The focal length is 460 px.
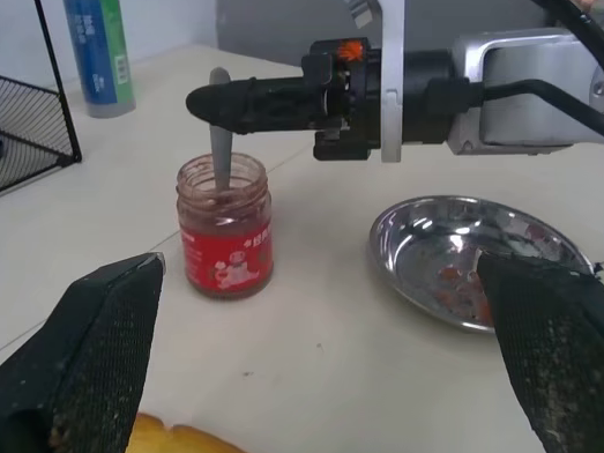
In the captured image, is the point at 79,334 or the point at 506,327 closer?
the point at 79,334

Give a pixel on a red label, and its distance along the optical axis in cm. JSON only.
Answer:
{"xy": [226, 260], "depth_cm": 26.5}

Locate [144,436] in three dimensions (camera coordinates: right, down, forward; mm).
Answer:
(-67, 90, 191)

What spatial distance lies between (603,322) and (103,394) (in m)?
0.074

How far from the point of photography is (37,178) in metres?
0.403

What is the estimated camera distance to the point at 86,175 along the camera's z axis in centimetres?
41.2

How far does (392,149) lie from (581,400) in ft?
0.549

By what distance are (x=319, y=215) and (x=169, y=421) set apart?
0.654 ft

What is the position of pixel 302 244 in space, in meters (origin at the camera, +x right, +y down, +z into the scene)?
(0.000, 0.013, 0.338)

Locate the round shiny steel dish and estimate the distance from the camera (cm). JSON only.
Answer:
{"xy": [468, 258], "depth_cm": 32.4}

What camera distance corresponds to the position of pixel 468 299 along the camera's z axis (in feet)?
0.963

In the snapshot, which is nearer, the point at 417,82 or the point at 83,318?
the point at 83,318

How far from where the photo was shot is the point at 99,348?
66 millimetres

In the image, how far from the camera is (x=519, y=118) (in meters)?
0.202

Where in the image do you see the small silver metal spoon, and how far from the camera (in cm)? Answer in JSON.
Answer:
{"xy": [222, 147], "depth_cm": 25.7}

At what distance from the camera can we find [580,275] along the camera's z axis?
0.078 metres

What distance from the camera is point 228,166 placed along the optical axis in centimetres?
26.3

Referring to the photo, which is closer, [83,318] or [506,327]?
[83,318]

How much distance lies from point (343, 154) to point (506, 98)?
8.0cm

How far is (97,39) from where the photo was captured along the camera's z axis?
47.8cm
